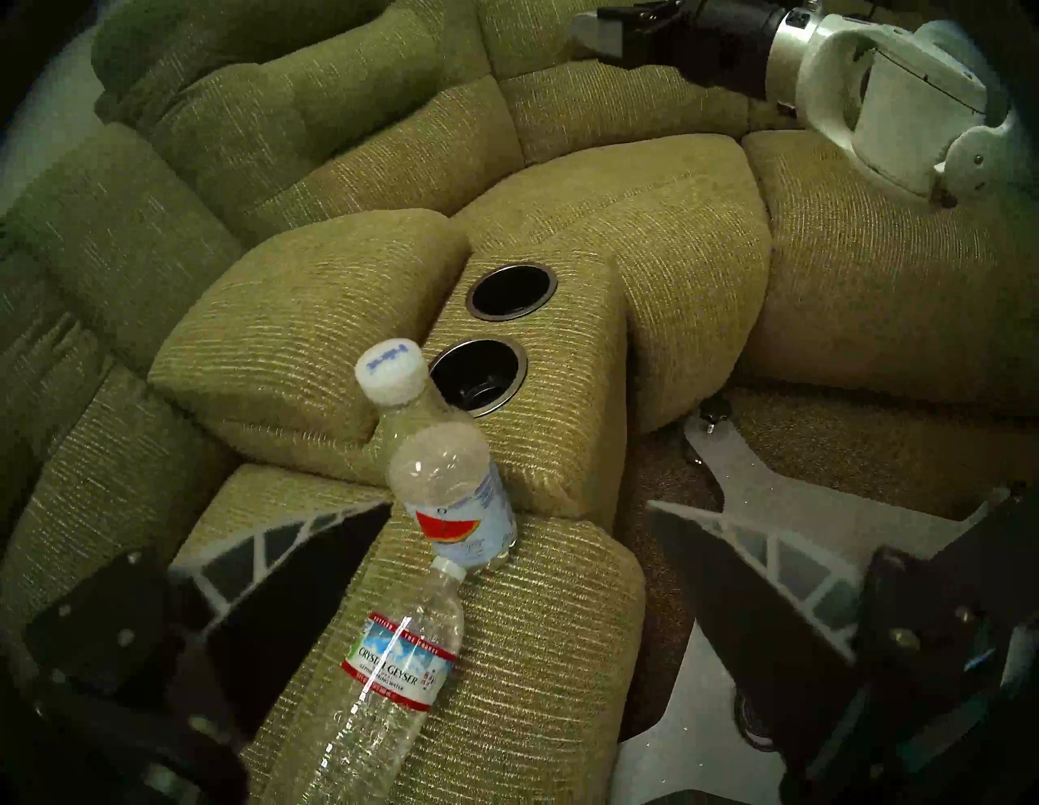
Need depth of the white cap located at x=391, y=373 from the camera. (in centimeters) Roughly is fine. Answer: 19 cm
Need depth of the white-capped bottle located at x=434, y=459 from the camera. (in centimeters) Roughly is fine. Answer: 22 cm
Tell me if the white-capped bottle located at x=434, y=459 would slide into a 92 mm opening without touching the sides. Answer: yes
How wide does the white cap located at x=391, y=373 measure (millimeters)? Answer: 33 mm
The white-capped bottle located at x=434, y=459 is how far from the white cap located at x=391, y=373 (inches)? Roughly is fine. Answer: 2 in
